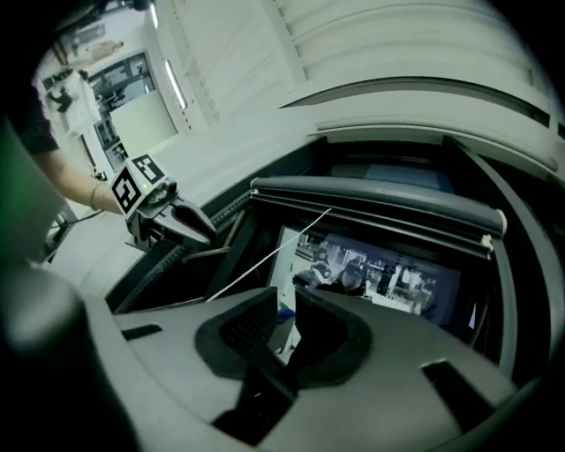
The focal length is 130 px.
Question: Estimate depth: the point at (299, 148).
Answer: 0.678 m

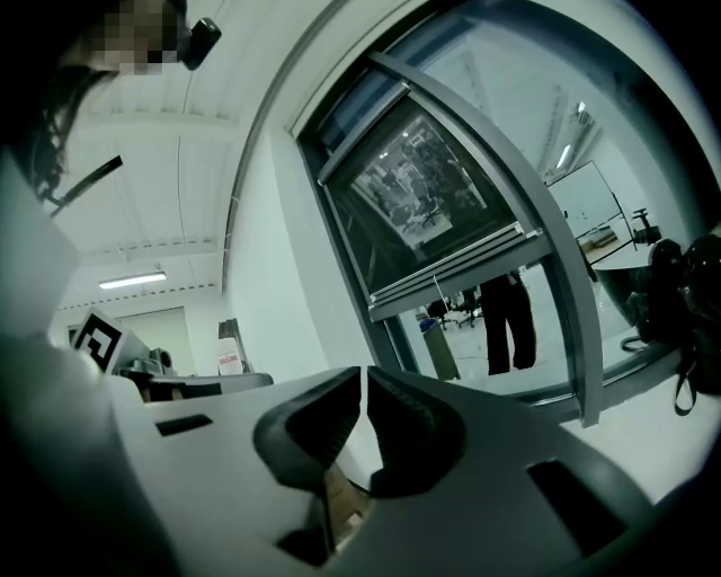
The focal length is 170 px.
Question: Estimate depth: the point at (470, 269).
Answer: 0.489 m

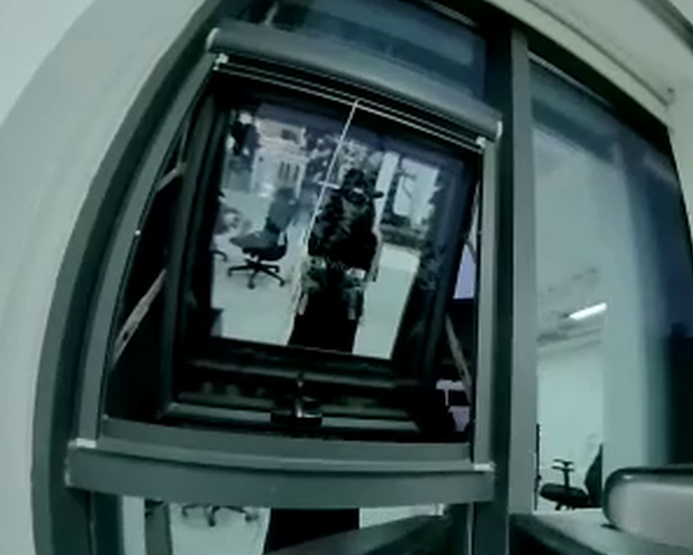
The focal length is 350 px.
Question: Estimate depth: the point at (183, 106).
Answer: 0.694 m

